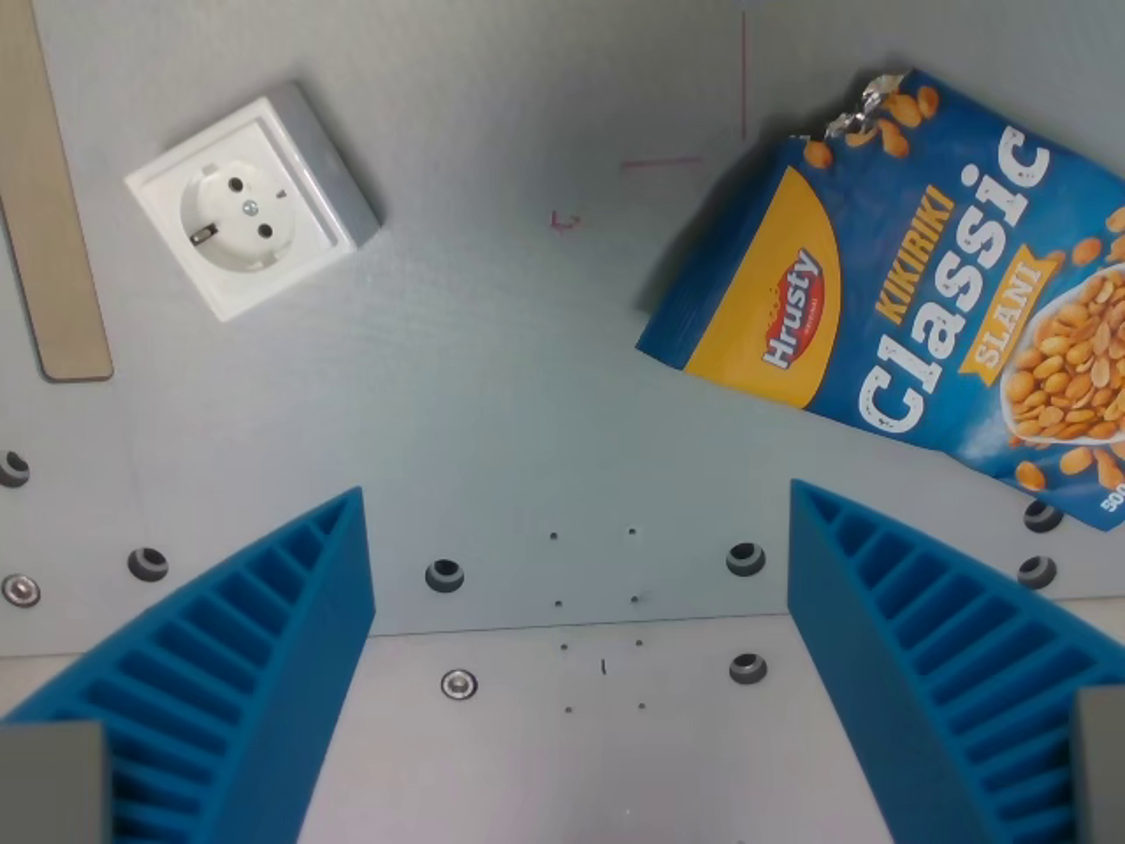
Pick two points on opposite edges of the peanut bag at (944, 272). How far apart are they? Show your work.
True size ~ 16.3 cm
Endpoints: (879, 435), (1005, 120)
Apparent size = sqrt((1005 - 879)**2 + (435 - 120)**2) = 339 px
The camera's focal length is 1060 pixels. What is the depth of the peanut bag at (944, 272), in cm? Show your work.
Depth = focal length * true size / apparent size = 1060 * 16.3 / 339 = 51.0 cm
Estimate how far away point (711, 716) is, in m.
0.701
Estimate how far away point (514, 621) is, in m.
0.667
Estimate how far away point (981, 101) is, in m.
0.523
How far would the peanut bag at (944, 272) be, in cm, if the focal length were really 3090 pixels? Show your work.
Depth = focal length * true size / apparent size = 3090 * 16.3 / 339 = 148.6 cm
